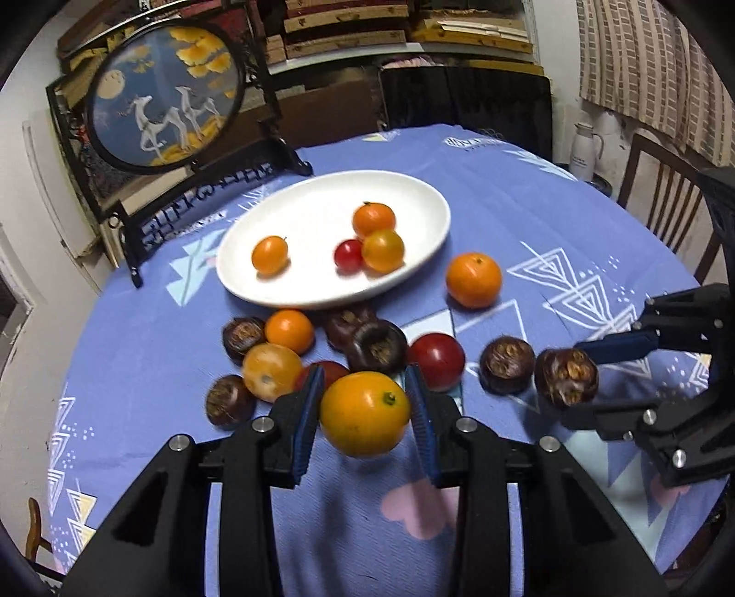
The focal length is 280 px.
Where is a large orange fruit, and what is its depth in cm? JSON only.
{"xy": [473, 274], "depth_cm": 19.7}
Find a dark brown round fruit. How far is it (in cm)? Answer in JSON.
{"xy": [506, 359], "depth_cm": 15.8}
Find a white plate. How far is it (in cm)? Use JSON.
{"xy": [312, 212], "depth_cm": 35.7}
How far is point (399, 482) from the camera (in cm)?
13.7
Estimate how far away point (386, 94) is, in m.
0.93
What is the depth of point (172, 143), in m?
0.34
